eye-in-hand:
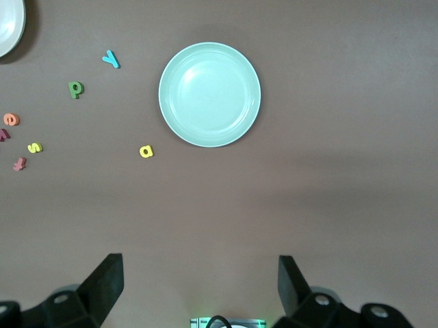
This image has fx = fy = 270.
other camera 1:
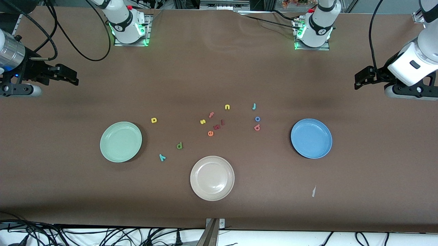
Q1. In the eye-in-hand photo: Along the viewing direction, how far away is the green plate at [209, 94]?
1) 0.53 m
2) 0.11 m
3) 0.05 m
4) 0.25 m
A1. 1

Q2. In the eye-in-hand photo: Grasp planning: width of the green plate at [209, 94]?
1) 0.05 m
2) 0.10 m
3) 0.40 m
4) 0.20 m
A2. 4

